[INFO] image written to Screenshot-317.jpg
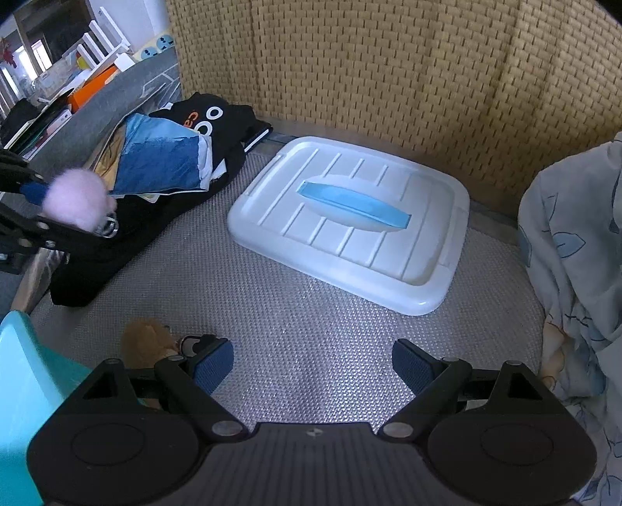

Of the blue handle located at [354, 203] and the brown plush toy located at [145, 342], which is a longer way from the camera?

blue handle

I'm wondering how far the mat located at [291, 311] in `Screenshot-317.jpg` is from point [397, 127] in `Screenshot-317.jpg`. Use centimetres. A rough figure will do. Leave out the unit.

27

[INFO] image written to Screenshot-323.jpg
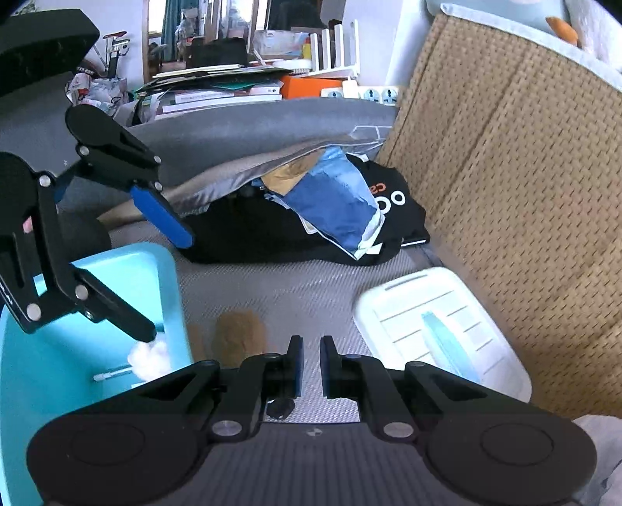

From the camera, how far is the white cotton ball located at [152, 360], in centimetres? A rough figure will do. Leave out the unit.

23

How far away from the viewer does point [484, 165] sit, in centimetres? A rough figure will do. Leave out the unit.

36

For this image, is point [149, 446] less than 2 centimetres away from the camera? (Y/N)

N

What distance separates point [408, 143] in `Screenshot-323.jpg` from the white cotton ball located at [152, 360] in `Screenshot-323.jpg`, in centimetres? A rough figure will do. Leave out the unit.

55

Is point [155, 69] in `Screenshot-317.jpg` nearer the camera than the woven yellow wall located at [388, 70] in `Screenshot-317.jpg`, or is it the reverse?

woven yellow wall located at [388, 70] in `Screenshot-317.jpg`

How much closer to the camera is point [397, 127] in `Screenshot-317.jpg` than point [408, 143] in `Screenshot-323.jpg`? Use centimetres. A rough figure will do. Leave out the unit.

17

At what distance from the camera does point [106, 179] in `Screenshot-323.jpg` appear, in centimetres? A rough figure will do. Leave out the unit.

14

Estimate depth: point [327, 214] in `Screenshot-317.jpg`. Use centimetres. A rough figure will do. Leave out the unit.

32

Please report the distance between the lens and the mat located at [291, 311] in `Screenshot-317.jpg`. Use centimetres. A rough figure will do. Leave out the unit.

28

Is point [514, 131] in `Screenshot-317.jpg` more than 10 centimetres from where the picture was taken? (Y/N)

Y

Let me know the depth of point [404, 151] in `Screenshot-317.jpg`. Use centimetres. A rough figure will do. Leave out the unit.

35

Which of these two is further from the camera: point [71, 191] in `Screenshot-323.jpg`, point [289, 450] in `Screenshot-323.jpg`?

point [71, 191] in `Screenshot-323.jpg`

